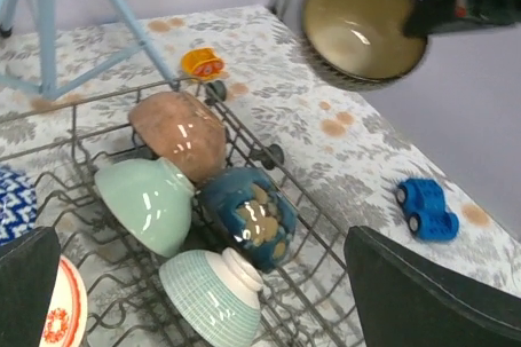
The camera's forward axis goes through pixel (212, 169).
Give the blue toy car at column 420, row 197's coordinates in the camera frame, in metres, with axes x right, y down, z forward. (0.278, 0.038, 0.652)
